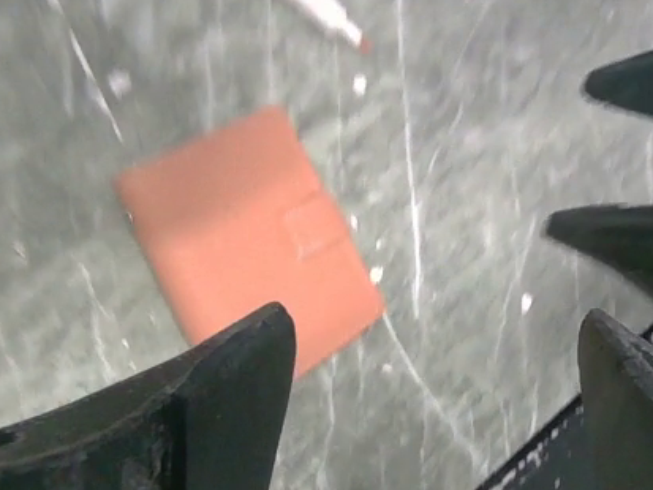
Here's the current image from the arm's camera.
Quick one: pixel x=288, y=467 or pixel x=2, y=369, which is farther out from the camera?
Pixel x=288, y=467
Distance of pixel x=212, y=52 from the lens? Measure in cm.
31 centimeters
Calculate the distance from pixel x=2, y=369 to pixel x=317, y=5. Measure in cm.
20 centimeters
If I'm looking through this camera, how far away is pixel x=332, y=316? Measure in cm.
30 centimeters
So how far away from us is pixel x=317, y=5 in this picture? Measure in cm.
32 centimeters
What's the camera's distance to pixel x=484, y=79? Measure in cm.
38 centimeters
Tell me the distance from the viewpoint to pixel x=641, y=8. Measure in cm.
47 centimeters
